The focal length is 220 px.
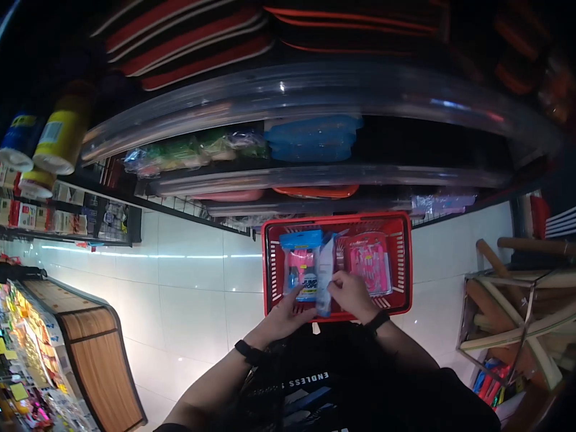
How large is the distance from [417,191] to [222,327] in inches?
55.04

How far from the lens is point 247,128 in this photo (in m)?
0.32

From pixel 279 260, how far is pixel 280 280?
0.08 metres

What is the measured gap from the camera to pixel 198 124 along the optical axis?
209 mm

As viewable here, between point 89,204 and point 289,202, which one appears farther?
point 89,204

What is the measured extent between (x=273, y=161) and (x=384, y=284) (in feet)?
1.85

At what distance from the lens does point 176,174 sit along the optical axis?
0.45 meters

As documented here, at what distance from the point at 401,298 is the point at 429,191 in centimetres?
35.0

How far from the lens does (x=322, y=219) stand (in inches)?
26.58

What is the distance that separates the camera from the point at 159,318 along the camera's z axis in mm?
1396

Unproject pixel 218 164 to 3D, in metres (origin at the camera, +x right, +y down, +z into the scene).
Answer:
(-0.136, -0.103, 0.415)

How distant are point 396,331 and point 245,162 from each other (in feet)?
1.52

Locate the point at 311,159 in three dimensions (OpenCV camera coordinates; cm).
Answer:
(4.3, -10.0, 38.0)

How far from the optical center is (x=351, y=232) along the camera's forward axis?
2.897ft

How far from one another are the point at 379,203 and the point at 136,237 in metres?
1.71

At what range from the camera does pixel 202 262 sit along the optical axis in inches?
55.68

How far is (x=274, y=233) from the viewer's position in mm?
762

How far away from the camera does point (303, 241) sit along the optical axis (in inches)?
30.59

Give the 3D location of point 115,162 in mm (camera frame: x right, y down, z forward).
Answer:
(-395, -129, 384)
